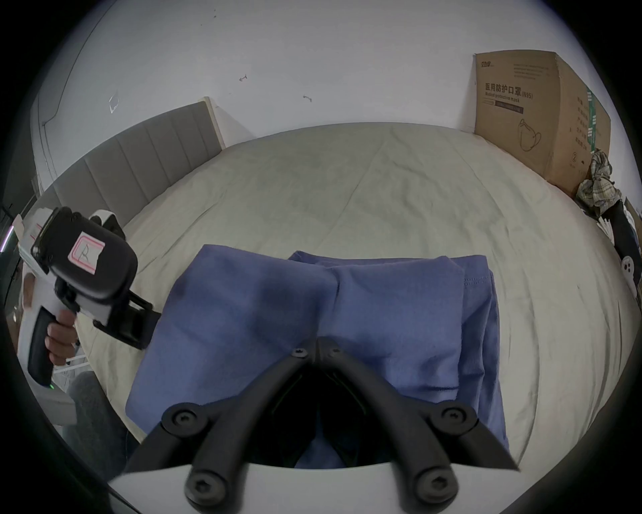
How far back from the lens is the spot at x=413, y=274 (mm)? roughly 123mm
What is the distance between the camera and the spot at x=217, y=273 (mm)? roughly 151mm
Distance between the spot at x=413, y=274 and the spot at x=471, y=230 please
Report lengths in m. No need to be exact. roughly 0.13m
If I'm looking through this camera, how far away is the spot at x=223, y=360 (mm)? roughly 112mm
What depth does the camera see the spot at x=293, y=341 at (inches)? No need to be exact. roughly 5in
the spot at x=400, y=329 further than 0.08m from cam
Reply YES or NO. YES
